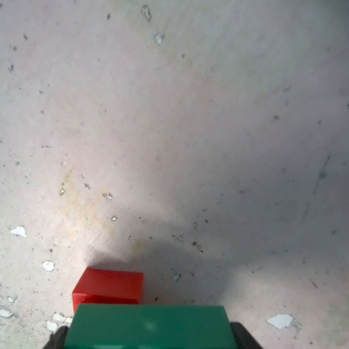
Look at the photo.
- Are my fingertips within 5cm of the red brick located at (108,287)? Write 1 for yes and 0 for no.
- 1
